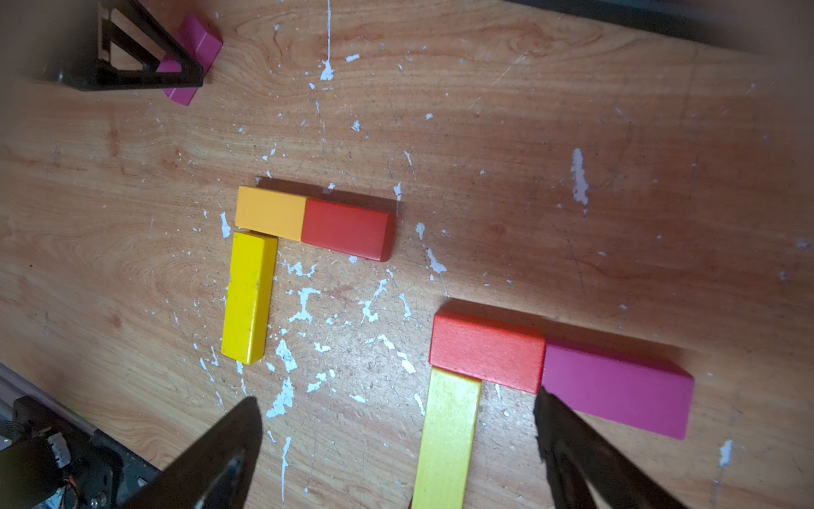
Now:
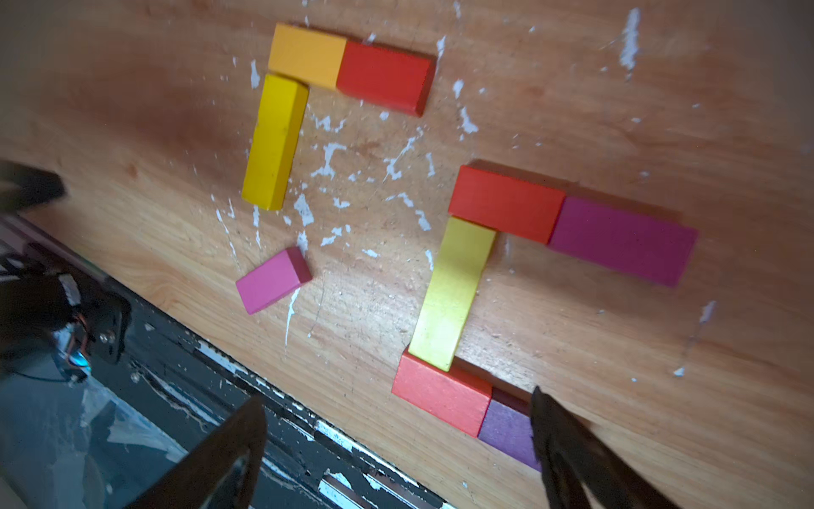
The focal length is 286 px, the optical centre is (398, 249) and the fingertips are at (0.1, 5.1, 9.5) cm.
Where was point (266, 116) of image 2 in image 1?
[237, 271]
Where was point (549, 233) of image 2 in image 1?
[537, 382]
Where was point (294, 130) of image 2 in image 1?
[266, 280]
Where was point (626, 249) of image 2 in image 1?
[621, 399]
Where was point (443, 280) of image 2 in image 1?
[436, 430]
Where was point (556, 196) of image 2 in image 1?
[537, 343]
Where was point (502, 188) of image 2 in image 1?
[479, 336]
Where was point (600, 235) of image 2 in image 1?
[591, 384]
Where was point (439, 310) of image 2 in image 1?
[437, 467]
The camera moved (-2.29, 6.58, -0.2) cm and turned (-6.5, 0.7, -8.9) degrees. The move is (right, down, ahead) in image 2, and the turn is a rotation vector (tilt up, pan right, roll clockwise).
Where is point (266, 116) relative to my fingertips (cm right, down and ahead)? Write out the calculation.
Match in image 1: (237, 271)
Lens distortion: small, but non-square pixels can throw off triangulation
Depth by eye ≈ 21.5 cm
Right of the camera ≈ -9.9 cm
Down from the camera ≈ -9.3 cm
From the fingertips = (right, down, depth) − fingertips = (-9.9, -9.3, 21.5) − (0.1, 5.1, 9.5) = (-10.0, -14.4, 12.0) cm
Is that point where the fingertips would close? no
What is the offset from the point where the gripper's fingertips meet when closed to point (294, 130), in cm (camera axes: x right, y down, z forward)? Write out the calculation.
Match in image 1: (266, 280)
Lens distortion: small, but non-square pixels can throw off triangulation
Depth by eye ≈ 21.6 cm
Right of the camera ≈ -7.9 cm
Down from the camera ≈ -8.3 cm
From the fingertips = (right, down, depth) − fingertips = (-7.9, -8.3, 21.6) − (0.1, 5.1, 9.5) = (-8.0, -13.4, 12.1) cm
Is that point where the fingertips would close? no
